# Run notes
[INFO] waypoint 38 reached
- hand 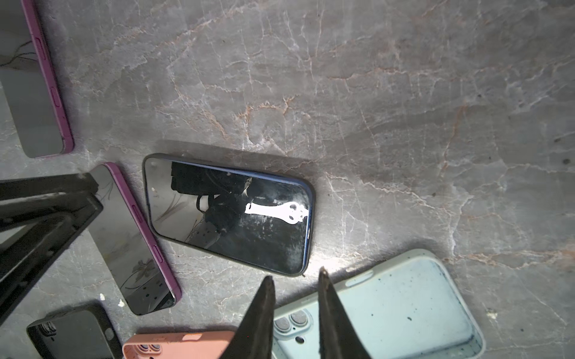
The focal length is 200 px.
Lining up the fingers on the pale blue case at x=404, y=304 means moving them 8.0 cm to the right and 5.8 cm down.
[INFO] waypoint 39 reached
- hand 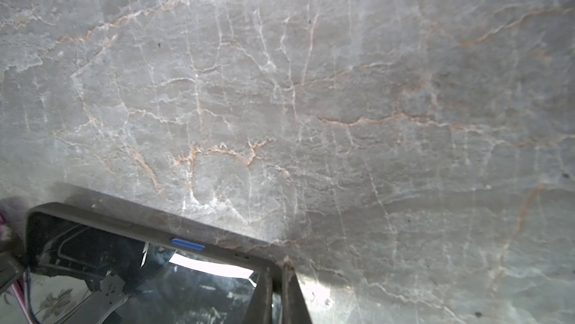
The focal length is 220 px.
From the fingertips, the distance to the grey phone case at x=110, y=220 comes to 9.5 cm.
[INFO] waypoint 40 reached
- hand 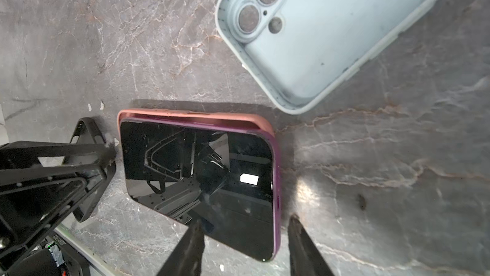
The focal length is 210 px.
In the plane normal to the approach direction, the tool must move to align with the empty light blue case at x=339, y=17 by 4.4 cm to the right and 8.1 cm up.
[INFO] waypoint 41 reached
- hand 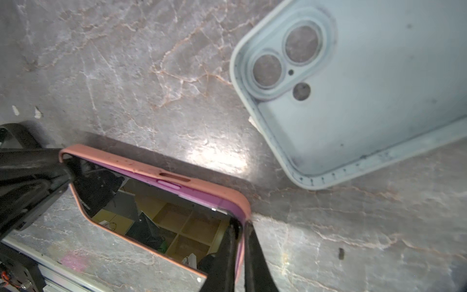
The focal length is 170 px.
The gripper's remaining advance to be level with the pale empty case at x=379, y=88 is 1.0 cm.
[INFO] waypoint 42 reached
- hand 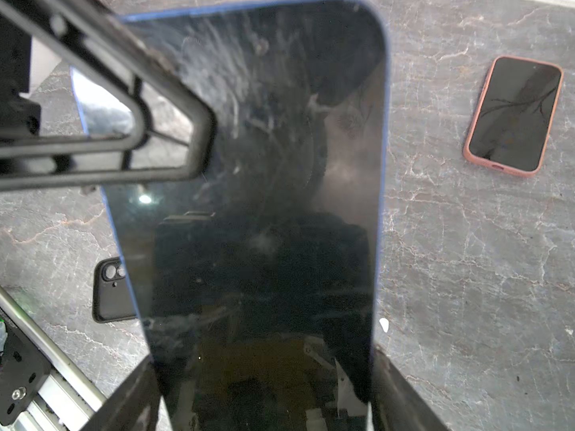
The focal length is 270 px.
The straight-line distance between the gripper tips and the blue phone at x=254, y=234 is 5.2 cm.
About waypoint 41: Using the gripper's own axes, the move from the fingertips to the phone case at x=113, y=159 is 8.7 cm to the left, 2.4 cm up and 3.7 cm forward.
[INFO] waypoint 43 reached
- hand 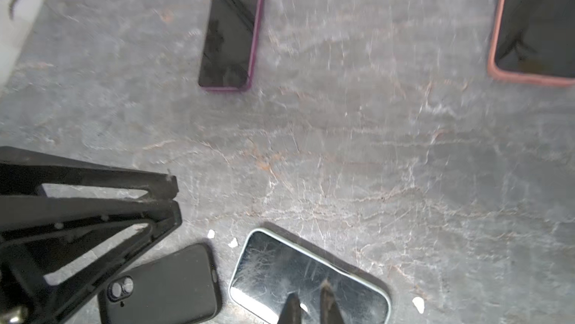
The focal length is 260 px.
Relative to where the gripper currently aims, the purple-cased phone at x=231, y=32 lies 9.3 cm to the left and 7.8 cm up.
